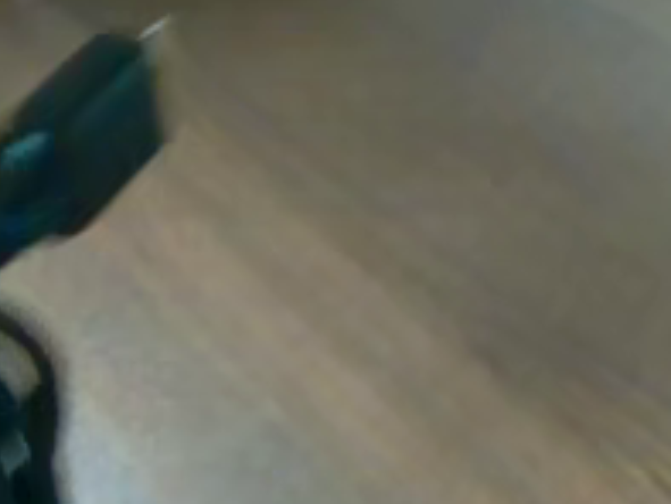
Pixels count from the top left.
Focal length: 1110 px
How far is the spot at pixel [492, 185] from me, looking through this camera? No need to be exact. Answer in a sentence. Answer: The camera is 68 cm from the spot at pixel [492, 185].
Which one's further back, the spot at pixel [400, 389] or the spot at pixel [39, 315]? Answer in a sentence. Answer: That's the spot at pixel [39, 315].
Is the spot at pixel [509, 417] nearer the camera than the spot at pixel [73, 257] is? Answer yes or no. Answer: Yes.
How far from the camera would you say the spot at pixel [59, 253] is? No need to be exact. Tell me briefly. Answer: Looks like 72 cm.
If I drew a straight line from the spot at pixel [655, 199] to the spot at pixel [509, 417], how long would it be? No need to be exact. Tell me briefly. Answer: Roughly 17 cm.
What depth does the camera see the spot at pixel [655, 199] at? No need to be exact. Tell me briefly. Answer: Looks like 64 cm.
